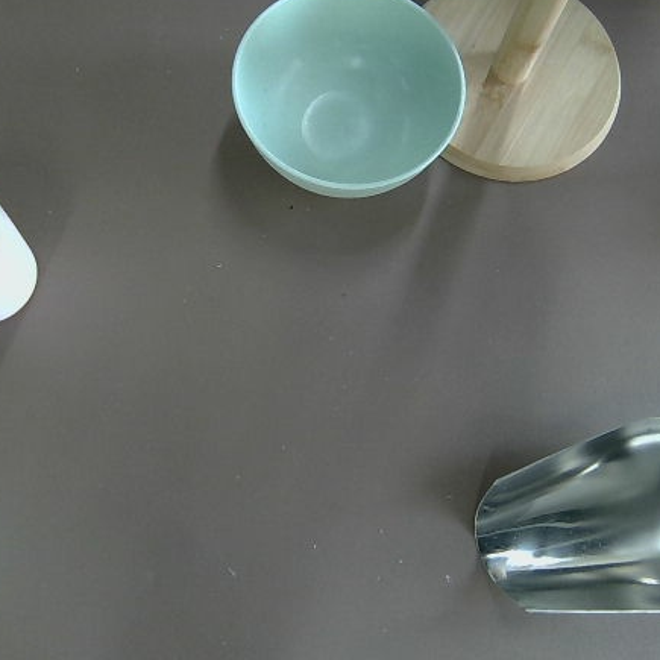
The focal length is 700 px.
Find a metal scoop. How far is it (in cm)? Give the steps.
Location: (647, 516)
Edges: (648, 419), (653, 610)
Span in the image = sqrt((653 - 648)^2 + (610 - 419)^2) = 191 px
Physical span: about 9.8 cm
Depth = focal length * physical span / span in the image = 700 * 9.8 / 191 = 35.9 cm
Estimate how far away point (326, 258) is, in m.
0.431
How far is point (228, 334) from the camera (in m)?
0.415
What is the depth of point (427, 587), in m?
0.385
